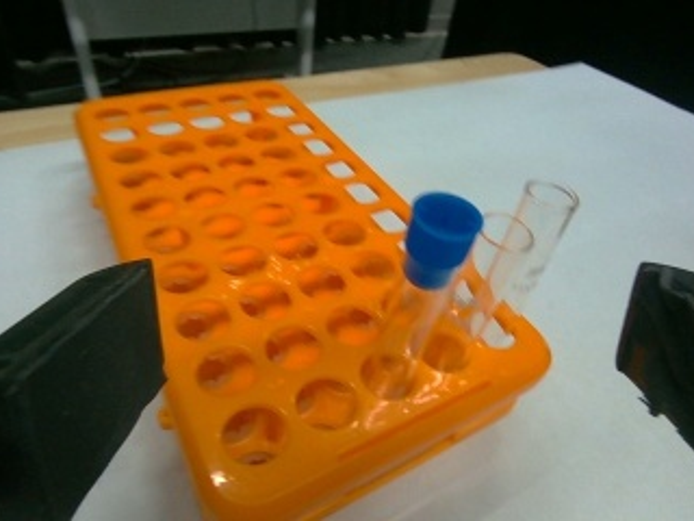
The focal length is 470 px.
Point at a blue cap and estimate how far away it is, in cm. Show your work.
Location: (445, 224)
Edges: (413, 283), (457, 196)
Span in pixels = √((457 - 413)² + (283 - 196)²) = 97 px
Actual span ≈ 2.3 cm
Depth = focal length · actual span / span in pixels = 470 · 2.3 / 97 = 11.1 cm
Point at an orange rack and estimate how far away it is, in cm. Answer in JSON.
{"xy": [241, 200], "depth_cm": 21.0}
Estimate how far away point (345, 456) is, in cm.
13.1
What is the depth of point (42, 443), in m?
0.058
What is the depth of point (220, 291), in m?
0.169
